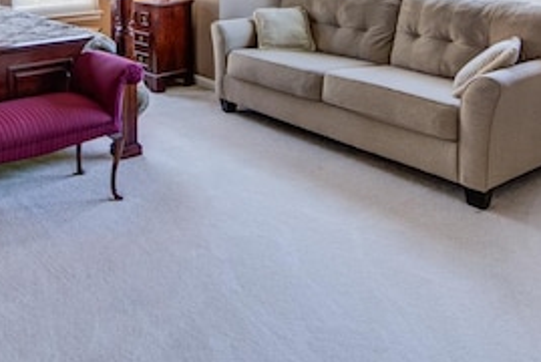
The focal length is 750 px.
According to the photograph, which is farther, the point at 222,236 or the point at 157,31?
the point at 157,31

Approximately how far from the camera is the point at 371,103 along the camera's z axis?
4494 mm

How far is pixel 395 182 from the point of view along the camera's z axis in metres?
4.41

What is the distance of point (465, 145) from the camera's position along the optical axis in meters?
4.02

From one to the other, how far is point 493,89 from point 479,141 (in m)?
0.27

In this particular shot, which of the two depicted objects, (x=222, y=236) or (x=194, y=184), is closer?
(x=222, y=236)

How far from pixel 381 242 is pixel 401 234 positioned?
0.50ft

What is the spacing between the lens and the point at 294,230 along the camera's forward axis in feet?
12.0

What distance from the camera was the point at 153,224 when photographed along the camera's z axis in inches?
144

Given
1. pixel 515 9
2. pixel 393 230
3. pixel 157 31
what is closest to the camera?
pixel 393 230

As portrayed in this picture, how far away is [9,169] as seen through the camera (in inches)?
173

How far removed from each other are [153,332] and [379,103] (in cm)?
228

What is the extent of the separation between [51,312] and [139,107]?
80.6 inches

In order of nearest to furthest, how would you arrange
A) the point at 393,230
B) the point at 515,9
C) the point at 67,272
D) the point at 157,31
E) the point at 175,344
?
the point at 175,344
the point at 67,272
the point at 393,230
the point at 515,9
the point at 157,31

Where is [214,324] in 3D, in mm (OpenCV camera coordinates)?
(-212, 519, 2757)

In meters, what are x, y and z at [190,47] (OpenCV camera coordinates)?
(-0.75, -1.24, 6.79)

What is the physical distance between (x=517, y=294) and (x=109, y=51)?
8.89 feet

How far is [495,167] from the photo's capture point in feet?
13.2

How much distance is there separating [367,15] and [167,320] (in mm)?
3290

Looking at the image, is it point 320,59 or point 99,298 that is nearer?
point 99,298

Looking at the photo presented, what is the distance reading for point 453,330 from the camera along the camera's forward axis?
9.21 feet

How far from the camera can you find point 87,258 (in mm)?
3254

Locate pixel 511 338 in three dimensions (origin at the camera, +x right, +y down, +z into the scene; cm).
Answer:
(82, 54, 277)
